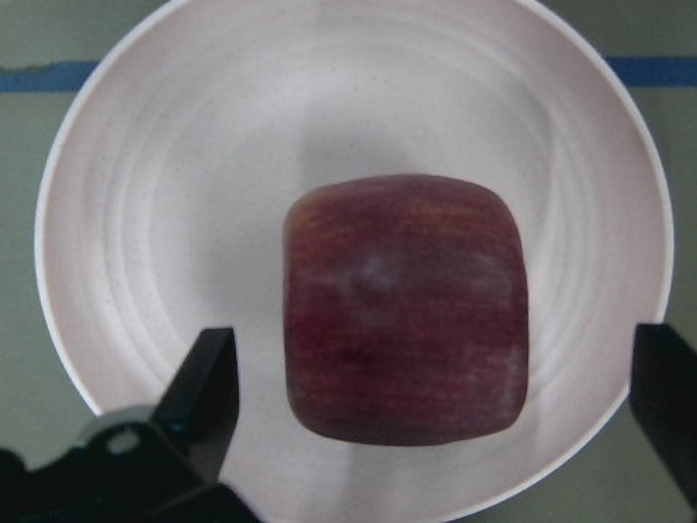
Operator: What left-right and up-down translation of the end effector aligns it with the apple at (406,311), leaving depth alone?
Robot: Left: 6 mm, up: 10 mm.
